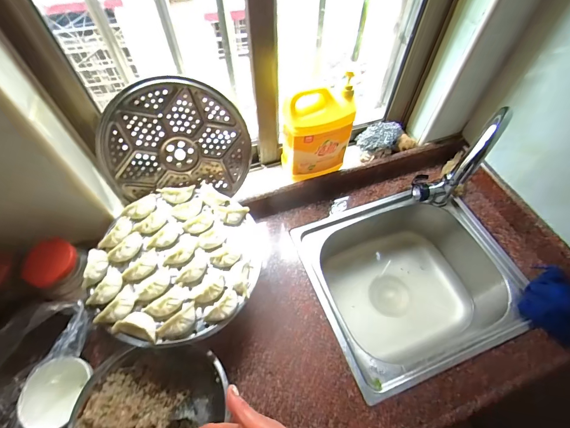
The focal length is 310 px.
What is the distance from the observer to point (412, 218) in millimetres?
844

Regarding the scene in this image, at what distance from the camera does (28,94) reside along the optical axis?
434 millimetres

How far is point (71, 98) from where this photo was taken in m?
0.537

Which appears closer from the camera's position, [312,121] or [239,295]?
[239,295]

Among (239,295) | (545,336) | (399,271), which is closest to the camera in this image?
(239,295)

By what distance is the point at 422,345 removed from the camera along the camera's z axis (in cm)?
80.1

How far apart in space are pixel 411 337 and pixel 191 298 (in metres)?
0.597

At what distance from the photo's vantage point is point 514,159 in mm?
741

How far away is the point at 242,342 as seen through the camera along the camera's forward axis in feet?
1.977

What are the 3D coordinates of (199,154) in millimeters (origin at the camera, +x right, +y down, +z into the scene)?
(-182, -126, 654)

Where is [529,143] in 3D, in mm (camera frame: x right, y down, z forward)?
(558, -160, 698)

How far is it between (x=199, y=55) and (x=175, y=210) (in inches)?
13.06

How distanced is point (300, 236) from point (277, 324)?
20.9cm

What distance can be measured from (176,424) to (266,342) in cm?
20.0

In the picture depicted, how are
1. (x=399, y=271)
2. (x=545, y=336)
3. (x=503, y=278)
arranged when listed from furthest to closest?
(x=399, y=271), (x=503, y=278), (x=545, y=336)

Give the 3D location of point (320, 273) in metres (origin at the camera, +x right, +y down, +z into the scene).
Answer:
(0.080, 0.133, 0.691)

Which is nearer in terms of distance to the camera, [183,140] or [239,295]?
[239,295]

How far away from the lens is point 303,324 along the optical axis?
2.047ft

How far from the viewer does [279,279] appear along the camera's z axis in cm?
67.1

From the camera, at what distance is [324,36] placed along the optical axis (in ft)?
2.324

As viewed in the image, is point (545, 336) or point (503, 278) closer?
point (545, 336)

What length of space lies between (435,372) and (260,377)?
33.2 cm

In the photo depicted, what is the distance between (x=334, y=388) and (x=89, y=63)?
2.375 feet
